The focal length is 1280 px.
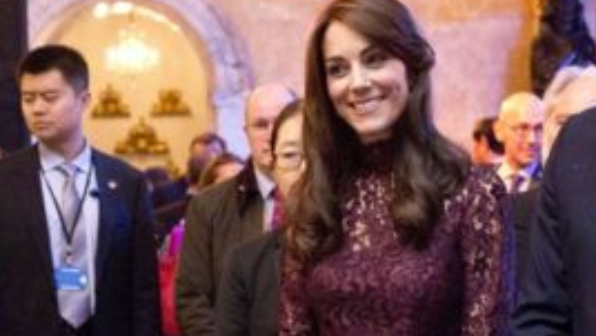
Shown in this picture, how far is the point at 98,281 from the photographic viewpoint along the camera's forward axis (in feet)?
13.5

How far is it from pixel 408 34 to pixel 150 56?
14742 millimetres

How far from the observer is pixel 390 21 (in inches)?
105

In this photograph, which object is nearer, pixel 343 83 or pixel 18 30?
pixel 343 83

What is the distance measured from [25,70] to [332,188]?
76.1 inches

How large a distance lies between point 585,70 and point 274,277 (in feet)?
4.41

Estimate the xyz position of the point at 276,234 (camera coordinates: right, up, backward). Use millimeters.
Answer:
(-50, -158, -3011)

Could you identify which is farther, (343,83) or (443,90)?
(443,90)

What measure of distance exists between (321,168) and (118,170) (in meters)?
1.68

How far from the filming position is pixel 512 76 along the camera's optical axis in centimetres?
1409

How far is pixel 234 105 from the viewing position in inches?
538

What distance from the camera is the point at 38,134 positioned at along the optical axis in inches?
165

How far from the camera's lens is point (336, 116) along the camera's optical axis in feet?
8.87

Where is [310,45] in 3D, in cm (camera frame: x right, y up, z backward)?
(3, 26, -272)

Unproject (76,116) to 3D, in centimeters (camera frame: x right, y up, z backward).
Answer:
(-73, 17, -421)

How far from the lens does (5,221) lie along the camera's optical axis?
4.05 metres

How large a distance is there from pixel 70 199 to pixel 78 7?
966 cm

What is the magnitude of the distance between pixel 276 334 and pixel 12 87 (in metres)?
4.89

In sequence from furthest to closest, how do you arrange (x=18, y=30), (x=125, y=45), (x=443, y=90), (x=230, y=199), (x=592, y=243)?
1. (x=125, y=45)
2. (x=443, y=90)
3. (x=18, y=30)
4. (x=230, y=199)
5. (x=592, y=243)

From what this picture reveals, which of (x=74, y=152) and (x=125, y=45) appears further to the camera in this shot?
(x=125, y=45)

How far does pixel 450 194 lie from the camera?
2570 millimetres

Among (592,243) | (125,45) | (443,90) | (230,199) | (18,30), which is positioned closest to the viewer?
(592,243)

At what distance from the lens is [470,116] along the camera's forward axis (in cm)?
1398
